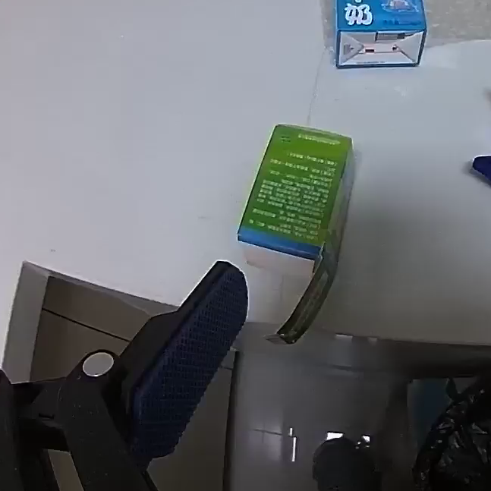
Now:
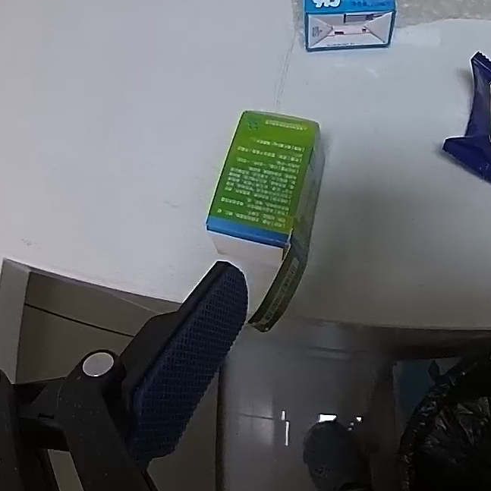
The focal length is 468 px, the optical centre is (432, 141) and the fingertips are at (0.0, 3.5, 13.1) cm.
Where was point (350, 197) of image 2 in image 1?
[379, 212]
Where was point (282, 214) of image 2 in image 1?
[314, 227]
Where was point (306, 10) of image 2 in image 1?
[339, 27]
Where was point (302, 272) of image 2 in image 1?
[330, 285]
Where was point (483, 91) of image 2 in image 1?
out of view
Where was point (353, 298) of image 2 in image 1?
[377, 312]
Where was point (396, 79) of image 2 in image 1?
[425, 97]
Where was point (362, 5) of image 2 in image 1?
[393, 24]
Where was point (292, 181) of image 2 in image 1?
[325, 195]
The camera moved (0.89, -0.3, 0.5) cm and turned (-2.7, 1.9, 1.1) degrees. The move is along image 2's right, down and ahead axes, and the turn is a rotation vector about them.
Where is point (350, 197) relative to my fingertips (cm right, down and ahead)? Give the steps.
In image 1: (379, 212)
Lens distortion: small
With the camera's turn undone = (379, 212) rotated by (2.7, -1.9, -1.1) degrees = (365, 191)
Disparity in x = 365 - 350 = 15 px
Pixels from centre = 365 - 432 = -67 px
Depth = (focal length · move right - pixels from centre · move ahead) / disparity = (468 · 0.89 - (-67) · 0.5) / 15 = (416.52 - (-33.5)) / 15 = 450.02 / 15 = 30.0 cm
Right of the camera = (x - centre x) · depth / focal length = (350 - 432) · 30.0 / 468 = -5.3 cm
Down from the camera = (y - centre y) · depth / focal length = (197 - 141) · 30.0 / 468 = 3.6 cm
From the fingertips = (right, down, depth) - fingertips = (-5.3, 3.6, 30.0) - (0.0, 3.5, 13.1) = (-5.3, 0.1, 16.9) cm
Between the fingers? no
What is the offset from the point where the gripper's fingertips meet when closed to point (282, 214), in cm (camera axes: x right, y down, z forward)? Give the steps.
In image 1: (314, 227)
Lens distortion: too large to triangulate
Estimated depth ≈ 23.4 cm
Right of the camera ≈ -7.8 cm
Down from the camera ≈ 3.8 cm
From the fingertips = (right, down, depth) - fingertips = (-7.8, 3.8, 23.4) - (0.0, 3.5, 13.1) = (-7.8, 0.3, 10.3) cm
Between the fingers? no
